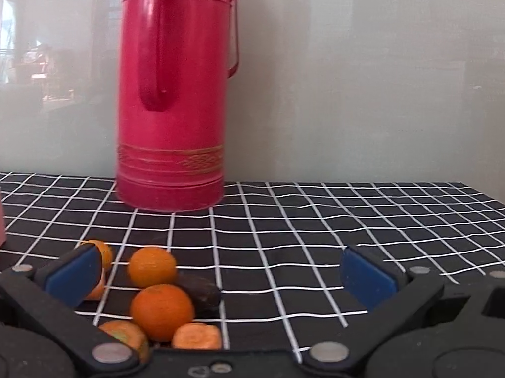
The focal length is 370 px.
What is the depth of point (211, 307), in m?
0.25
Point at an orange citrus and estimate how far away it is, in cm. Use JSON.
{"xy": [194, 334], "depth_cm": 19.5}
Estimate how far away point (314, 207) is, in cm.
47.7
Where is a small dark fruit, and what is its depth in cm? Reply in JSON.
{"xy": [205, 294], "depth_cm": 24.3}
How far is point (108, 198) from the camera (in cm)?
46.6
